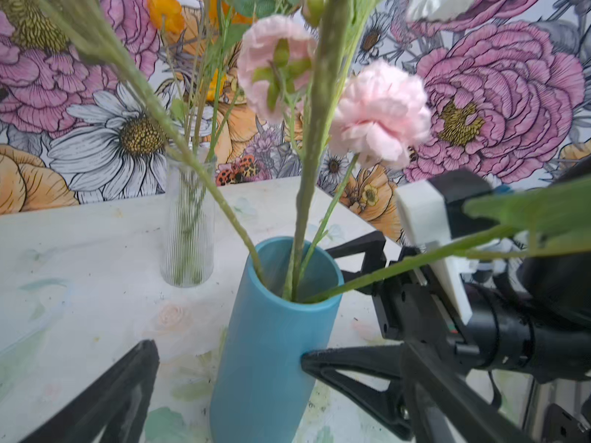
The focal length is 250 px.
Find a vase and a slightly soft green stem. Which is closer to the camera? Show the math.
Vase: at (188, 254), depth ≈ 39.0 cm
Slightly soft green stem: at (340, 289), depth ≈ 16.4 cm
Depths: 16.4 < 39.0
Answer: slightly soft green stem
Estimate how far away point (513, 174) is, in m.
0.536
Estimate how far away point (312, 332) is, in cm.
16.3
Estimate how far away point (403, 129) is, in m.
0.173
